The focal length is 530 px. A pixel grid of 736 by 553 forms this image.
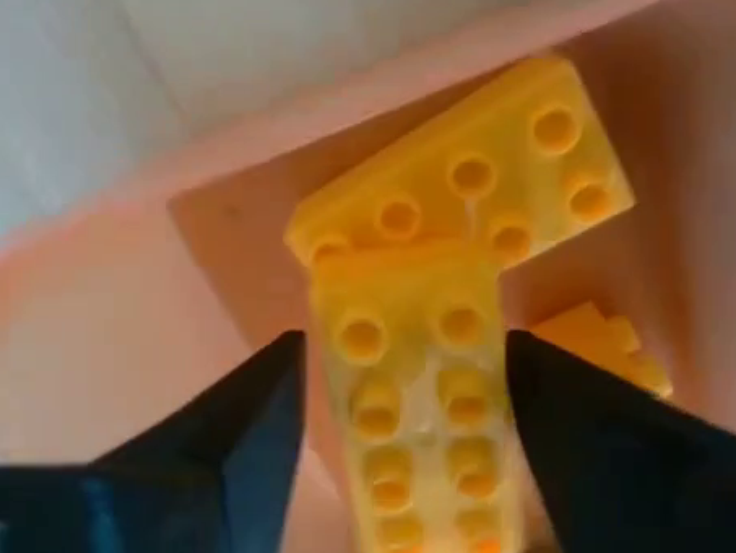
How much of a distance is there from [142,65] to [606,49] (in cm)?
10.5

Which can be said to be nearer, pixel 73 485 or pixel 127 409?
pixel 73 485

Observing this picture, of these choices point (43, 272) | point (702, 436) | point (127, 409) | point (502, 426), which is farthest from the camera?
point (127, 409)

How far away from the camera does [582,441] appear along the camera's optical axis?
0.250ft

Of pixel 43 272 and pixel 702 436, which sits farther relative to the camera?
pixel 43 272

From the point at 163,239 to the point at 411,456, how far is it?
0.297 feet

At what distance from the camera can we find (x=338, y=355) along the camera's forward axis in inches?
3.79

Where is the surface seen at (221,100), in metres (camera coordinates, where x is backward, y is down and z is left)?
(-0.126, -0.042, 0.035)

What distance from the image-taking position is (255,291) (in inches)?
6.06

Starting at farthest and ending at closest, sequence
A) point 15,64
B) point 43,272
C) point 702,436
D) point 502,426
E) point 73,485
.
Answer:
point 43,272 → point 15,64 → point 502,426 → point 702,436 → point 73,485

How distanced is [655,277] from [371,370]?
0.091 metres

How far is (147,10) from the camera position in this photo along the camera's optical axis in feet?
0.379

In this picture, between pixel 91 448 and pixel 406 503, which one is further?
pixel 91 448

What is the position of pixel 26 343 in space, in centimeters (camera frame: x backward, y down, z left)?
(-16.6, 2.2, 11.0)

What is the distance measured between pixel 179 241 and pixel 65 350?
2.37 inches

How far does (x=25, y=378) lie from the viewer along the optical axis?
17.4 centimetres

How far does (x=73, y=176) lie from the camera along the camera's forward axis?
0.136 meters

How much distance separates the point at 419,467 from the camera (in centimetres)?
10.2

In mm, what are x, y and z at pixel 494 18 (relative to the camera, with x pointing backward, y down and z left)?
(-116, -56, -28)

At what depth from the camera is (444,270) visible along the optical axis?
0.306ft

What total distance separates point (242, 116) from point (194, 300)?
0.058 m

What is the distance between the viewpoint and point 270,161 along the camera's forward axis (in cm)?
13.2

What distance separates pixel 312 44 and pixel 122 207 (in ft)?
0.220
